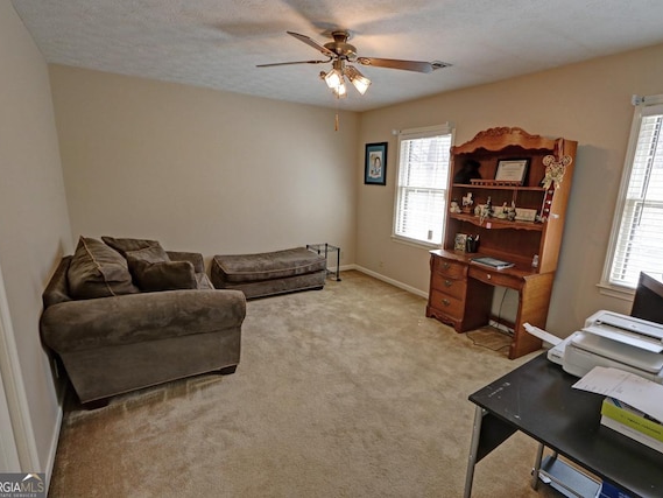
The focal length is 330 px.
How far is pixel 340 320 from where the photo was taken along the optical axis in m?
3.48

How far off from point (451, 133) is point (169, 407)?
360 centimetres

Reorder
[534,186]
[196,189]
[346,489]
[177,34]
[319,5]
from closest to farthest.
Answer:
[346,489], [319,5], [177,34], [534,186], [196,189]

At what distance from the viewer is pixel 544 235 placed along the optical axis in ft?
8.57

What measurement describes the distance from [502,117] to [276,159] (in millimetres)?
2717

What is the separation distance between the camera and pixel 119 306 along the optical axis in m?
2.05

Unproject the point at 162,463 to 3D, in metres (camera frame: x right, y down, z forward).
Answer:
(-0.87, 1.11, 1.76)

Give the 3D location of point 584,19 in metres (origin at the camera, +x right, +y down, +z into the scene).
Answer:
(1.46, -1.32, 1.86)

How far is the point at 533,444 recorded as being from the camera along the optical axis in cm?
186

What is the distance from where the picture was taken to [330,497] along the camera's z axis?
1.56m

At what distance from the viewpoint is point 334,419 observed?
207 centimetres

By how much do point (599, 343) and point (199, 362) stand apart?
2306 millimetres

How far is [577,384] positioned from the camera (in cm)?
109

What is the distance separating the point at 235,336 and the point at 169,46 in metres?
2.28

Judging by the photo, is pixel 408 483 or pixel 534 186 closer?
pixel 408 483

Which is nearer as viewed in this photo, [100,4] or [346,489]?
[346,489]

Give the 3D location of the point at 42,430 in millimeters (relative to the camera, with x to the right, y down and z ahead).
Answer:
(-1388, 875, 1657)

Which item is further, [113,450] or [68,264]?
[68,264]

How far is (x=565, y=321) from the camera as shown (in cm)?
281

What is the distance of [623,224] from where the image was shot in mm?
2396

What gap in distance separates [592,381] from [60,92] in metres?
4.51

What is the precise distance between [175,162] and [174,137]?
11.1 inches

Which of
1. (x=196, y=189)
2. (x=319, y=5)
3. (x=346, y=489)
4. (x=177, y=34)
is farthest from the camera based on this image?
(x=196, y=189)
